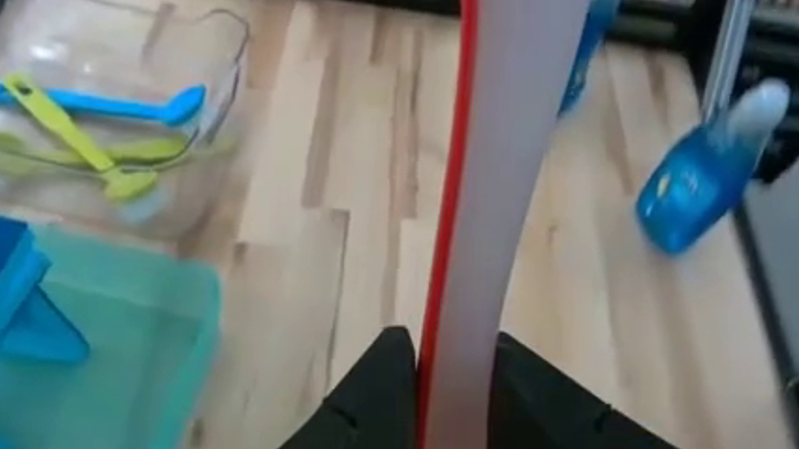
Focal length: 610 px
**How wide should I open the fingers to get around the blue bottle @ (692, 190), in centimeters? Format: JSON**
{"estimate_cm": 6.2}

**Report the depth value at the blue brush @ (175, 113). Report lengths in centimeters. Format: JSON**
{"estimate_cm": 52.6}

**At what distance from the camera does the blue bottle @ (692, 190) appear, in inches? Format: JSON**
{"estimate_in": 19.6}

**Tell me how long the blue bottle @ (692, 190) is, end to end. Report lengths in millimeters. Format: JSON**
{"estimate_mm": 161}

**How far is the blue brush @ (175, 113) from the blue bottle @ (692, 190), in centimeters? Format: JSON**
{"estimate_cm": 44.1}

